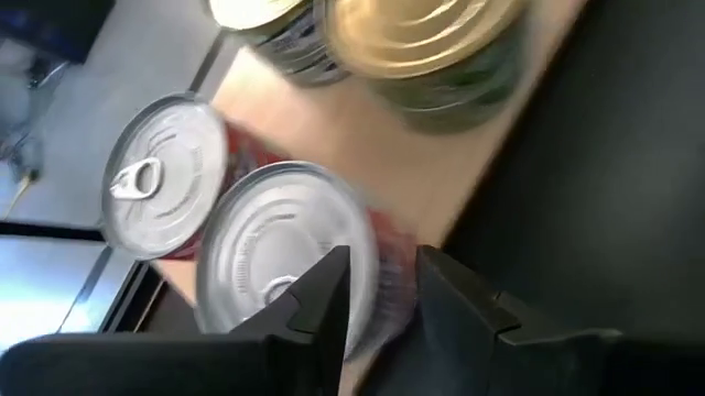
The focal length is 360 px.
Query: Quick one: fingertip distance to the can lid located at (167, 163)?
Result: 124 mm
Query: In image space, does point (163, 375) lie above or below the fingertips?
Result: below
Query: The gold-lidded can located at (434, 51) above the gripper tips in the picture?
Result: yes
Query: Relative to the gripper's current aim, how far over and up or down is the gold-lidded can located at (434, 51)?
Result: 18 mm to the right, then 63 mm up
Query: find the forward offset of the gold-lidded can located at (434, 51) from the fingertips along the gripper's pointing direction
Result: 39 mm
